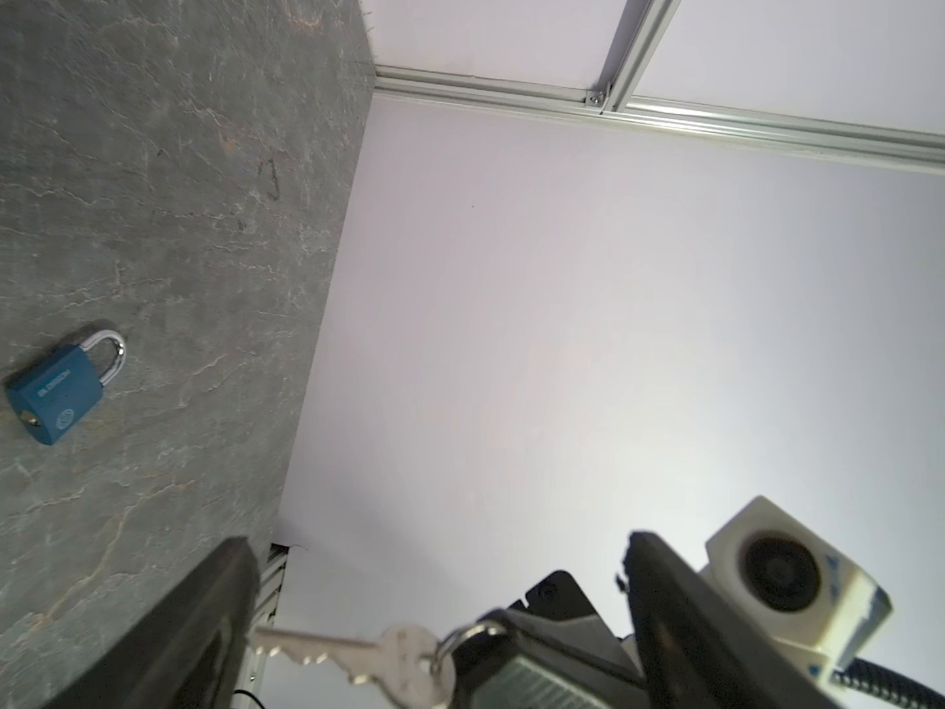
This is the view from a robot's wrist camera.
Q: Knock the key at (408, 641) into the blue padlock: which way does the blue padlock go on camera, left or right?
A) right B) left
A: B)
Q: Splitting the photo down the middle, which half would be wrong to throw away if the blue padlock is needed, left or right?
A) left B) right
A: A)
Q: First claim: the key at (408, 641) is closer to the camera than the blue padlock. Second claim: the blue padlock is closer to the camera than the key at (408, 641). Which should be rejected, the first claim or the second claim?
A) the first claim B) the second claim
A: B)
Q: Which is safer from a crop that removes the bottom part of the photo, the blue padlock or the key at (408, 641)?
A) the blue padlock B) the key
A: A)
